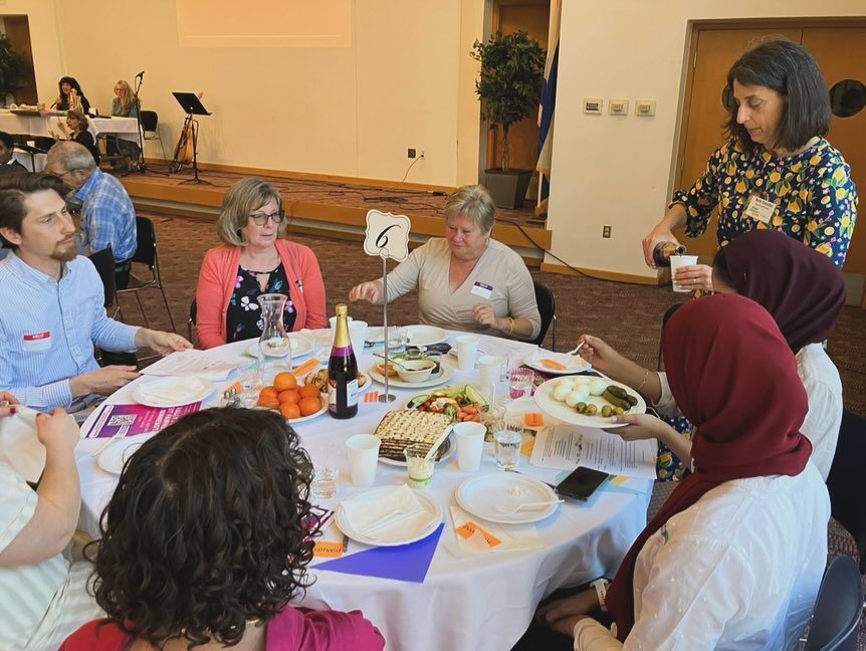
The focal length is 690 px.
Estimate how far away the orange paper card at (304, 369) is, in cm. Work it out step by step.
Edges: (293, 375), (319, 360)
Actual span ≈ 9.7 cm
Span in pixels = sqrt((319 - 293)^2 + (375 - 360)^2) = 30 px
Depth = focal length * actual span / span in pixels = 690 * 9.7 / 30 = 223.1 cm
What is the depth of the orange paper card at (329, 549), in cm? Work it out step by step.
Edges: (313, 548), (344, 551)
Actual span ≈ 6.0 cm
Span in pixels = sqrt((344 - 313)^2 + (551 - 548)^2) = 31 px
Depth = focal length * actual span / span in pixels = 690 * 6.0 / 31 = 133.5 cm
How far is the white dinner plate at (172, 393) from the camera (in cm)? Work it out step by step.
Edges: (131, 397), (213, 387)
Actual span ≈ 24.2 cm
Span in pixels = sqrt((213 - 131)^2 + (397 - 387)^2) = 83 px
Depth = focal length * actual span / span in pixels = 690 * 24.2 / 83 = 201.2 cm
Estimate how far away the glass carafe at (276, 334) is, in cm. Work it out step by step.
Edges: (265, 294), (272, 383)
Actual span ≈ 27.4 cm
Span in pixels = sqrt((272 - 265)^2 + (383 - 294)^2) = 89 px
Depth = focal length * actual span / span in pixels = 690 * 27.4 / 89 = 212.4 cm
